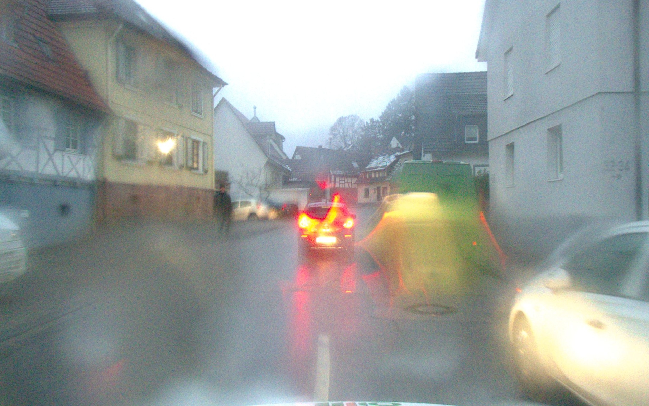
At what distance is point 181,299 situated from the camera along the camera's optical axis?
340 inches

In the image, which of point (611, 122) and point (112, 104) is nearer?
point (611, 122)

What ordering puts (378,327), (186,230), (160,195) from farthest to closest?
(160,195)
(186,230)
(378,327)

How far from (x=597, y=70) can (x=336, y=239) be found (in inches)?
286

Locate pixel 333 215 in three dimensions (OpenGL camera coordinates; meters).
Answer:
(0.09, -0.39, -14.77)

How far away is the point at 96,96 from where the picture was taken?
1956 centimetres

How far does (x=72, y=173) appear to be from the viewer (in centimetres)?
1792

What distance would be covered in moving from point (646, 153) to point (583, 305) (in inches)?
343

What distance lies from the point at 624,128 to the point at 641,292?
8.99 metres

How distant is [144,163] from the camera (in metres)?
22.4

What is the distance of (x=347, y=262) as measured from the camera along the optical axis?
1460 centimetres

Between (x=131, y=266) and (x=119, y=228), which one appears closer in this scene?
(x=131, y=266)

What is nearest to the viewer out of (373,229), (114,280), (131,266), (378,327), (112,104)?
(378,327)

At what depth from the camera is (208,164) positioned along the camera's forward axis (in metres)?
28.9

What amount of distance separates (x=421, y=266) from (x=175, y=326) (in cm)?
733

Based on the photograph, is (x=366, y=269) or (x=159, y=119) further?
(x=159, y=119)

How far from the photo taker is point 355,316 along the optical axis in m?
7.43

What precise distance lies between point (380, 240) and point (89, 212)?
11.4m

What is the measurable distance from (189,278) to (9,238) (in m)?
3.43

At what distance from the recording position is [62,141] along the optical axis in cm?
1721

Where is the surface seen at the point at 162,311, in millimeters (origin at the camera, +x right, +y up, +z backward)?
(-2363, -1503, -7684)

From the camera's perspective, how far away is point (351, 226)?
14858 mm

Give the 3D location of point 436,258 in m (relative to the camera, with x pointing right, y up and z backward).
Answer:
(2.50, -1.32, -12.81)
